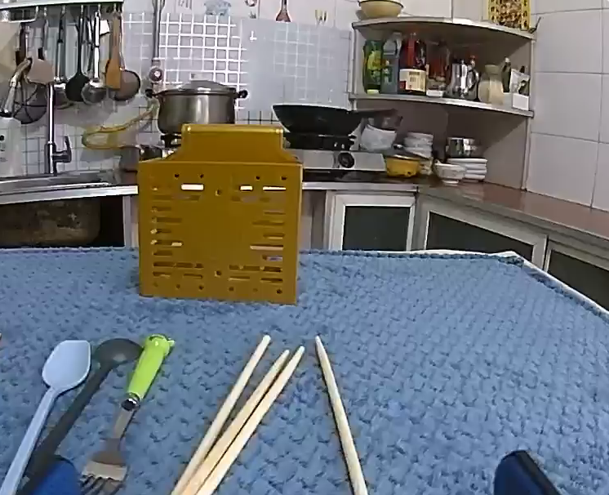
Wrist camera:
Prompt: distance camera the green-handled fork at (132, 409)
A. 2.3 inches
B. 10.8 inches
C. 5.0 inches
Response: B.

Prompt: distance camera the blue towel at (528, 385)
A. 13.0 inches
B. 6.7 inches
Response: A.

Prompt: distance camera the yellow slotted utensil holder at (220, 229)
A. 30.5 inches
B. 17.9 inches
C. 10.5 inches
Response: B.

